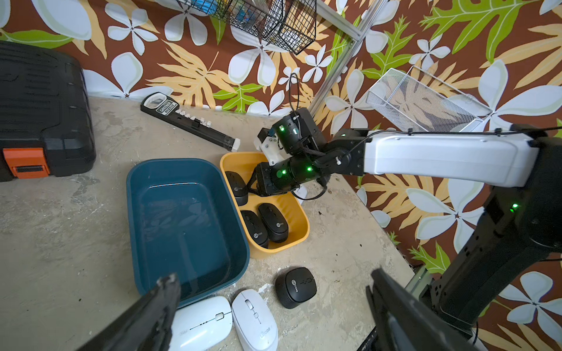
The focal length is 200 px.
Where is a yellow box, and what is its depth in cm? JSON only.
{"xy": [241, 162], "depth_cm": 52.0}
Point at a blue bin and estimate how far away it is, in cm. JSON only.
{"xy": [188, 237], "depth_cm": 37.1}
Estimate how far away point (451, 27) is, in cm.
57.2
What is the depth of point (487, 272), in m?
0.289
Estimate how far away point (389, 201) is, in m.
0.745
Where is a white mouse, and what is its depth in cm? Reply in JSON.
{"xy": [254, 321], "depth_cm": 31.4}
